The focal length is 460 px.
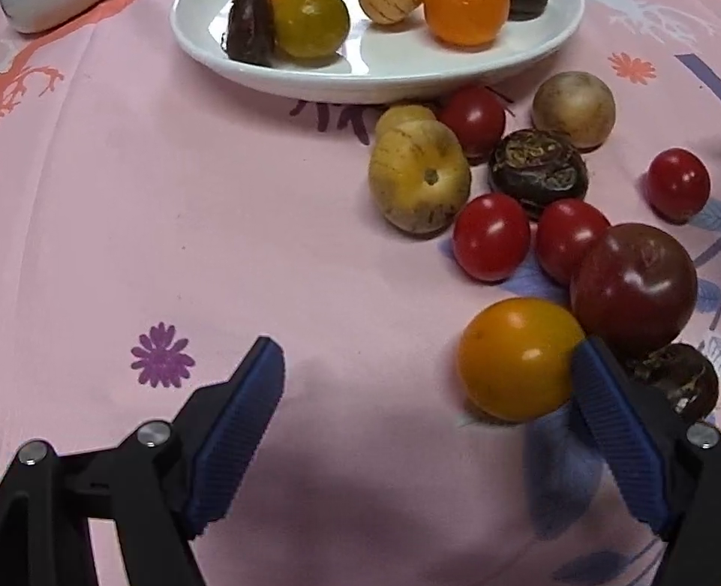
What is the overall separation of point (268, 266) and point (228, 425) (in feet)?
0.305

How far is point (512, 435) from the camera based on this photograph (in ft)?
0.452

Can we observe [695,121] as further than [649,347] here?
Yes

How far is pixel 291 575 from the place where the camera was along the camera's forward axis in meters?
0.121

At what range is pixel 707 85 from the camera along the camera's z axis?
0.696 feet

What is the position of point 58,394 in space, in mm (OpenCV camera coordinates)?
(-119, 44, 150)

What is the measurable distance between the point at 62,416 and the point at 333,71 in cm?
20.3

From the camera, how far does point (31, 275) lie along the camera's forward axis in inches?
6.87

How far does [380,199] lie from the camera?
16.4cm

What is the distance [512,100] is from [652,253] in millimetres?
135

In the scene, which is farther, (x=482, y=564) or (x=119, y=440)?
(x=119, y=440)

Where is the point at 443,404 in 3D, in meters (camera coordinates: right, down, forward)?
(0.026, 0.036, 0.145)

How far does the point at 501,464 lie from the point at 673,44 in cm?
30.2

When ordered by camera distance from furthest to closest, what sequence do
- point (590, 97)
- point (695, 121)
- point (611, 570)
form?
point (695, 121)
point (590, 97)
point (611, 570)

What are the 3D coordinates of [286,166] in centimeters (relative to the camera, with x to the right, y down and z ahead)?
(-3.4, -5.5, 19.7)

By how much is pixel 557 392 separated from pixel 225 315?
0.378 ft

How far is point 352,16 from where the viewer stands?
246mm

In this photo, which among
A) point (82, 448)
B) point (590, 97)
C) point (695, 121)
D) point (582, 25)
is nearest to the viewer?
point (82, 448)

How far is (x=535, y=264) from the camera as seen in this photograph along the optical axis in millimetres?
166

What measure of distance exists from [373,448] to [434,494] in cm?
2.4

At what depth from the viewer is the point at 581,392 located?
10.7 cm

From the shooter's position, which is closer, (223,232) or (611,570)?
(611,570)

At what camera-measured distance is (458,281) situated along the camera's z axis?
16.5 centimetres
